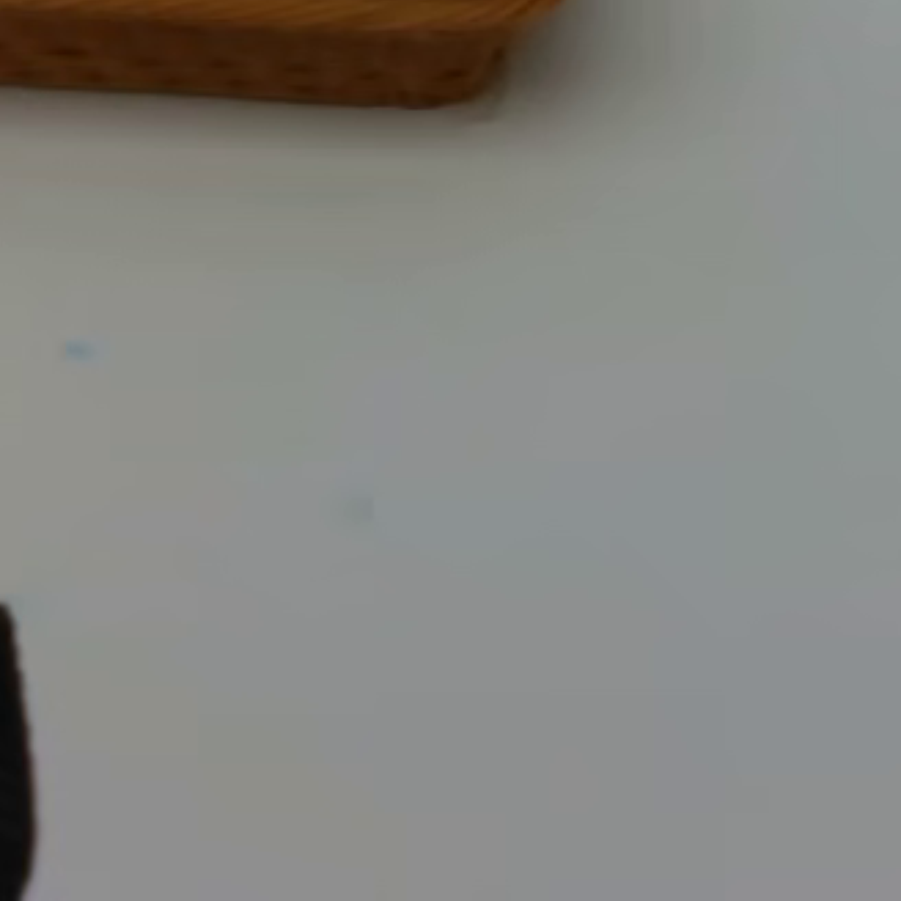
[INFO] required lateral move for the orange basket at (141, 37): left
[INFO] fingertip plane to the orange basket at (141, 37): 41 centimeters
